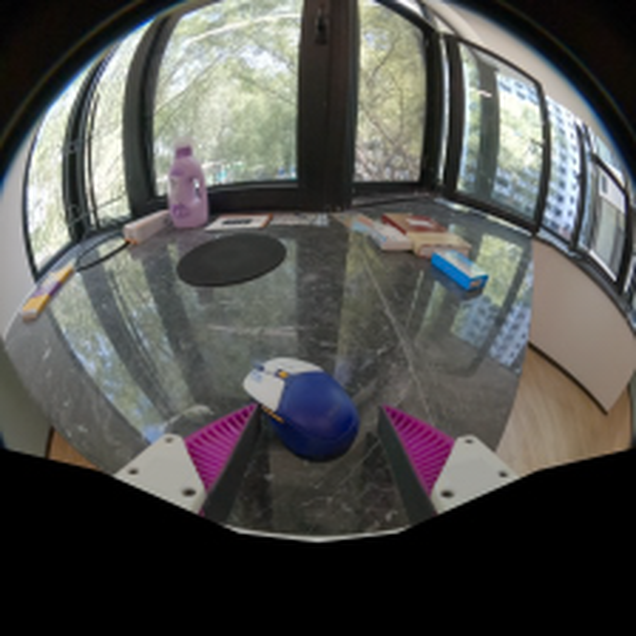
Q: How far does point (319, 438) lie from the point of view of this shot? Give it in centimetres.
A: 16.8
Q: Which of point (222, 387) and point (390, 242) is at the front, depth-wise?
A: point (222, 387)
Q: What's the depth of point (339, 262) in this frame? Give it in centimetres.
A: 43.4
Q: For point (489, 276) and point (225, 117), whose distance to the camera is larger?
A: point (225, 117)
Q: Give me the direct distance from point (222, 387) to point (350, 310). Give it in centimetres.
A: 18.8
